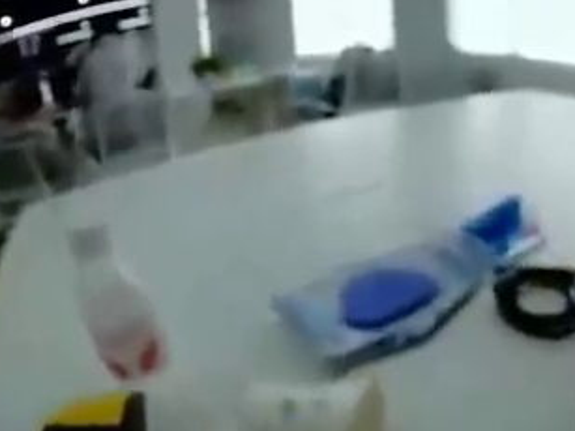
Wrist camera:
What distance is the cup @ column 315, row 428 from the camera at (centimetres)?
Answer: 21.1 cm or so.
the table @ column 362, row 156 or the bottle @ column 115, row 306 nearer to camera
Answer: The bottle is the nearer one.
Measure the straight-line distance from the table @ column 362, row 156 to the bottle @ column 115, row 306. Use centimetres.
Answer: roughly 75.4 cm
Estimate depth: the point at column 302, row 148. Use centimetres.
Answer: 102.6 cm.
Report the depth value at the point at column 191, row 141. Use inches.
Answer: It's 123.9 in away.
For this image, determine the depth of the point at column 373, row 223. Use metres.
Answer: Its depth is about 0.576 m.
